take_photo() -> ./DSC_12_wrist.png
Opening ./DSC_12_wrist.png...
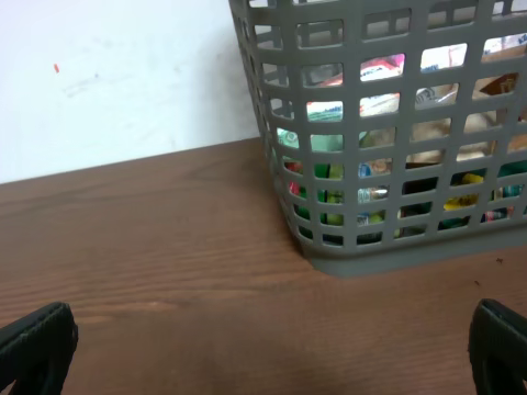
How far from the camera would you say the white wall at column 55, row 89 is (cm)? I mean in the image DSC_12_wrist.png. 53.5 centimeters.
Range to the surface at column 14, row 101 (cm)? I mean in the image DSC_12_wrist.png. 53.5 centimeters.
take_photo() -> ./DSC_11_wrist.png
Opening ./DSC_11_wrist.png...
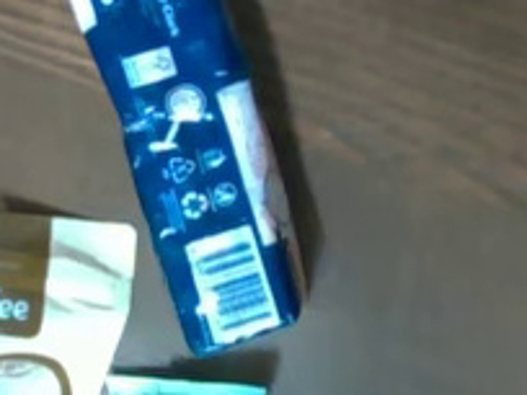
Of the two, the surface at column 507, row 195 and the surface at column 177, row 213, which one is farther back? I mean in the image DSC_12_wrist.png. The surface at column 177, row 213.
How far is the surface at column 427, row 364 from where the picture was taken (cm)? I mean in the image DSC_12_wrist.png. 25.6 centimeters.
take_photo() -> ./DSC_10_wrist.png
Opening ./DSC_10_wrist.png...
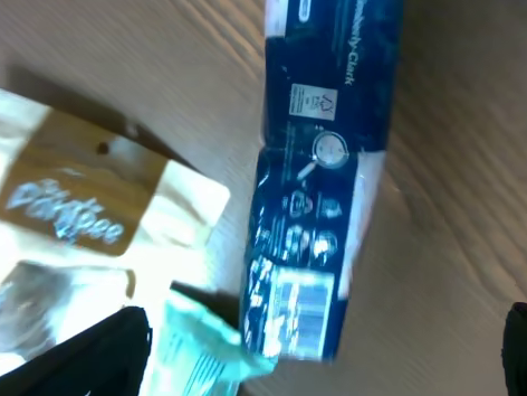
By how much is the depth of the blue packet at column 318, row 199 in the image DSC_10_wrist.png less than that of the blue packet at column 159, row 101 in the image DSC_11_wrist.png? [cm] 20.4 centimeters.
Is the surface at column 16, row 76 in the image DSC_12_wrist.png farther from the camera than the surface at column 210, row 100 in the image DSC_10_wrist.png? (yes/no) Yes.
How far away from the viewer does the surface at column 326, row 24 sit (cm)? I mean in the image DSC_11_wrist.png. 44.7 centimeters.
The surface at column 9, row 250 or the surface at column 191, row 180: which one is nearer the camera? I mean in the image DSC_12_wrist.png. The surface at column 9, row 250.
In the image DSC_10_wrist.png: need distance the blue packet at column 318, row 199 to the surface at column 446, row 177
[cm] 12.1 centimeters.
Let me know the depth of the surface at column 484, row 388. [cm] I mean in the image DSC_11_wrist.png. 43.1 centimeters.
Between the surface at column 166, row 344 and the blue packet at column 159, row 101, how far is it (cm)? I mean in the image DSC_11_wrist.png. 13.5 centimeters.
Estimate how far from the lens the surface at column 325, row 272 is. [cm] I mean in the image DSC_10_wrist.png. 17.7 centimeters.
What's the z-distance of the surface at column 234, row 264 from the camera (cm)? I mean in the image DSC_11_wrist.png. 36.6 centimeters.
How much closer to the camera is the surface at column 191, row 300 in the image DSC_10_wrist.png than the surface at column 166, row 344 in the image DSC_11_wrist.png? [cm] 18.5 centimeters.
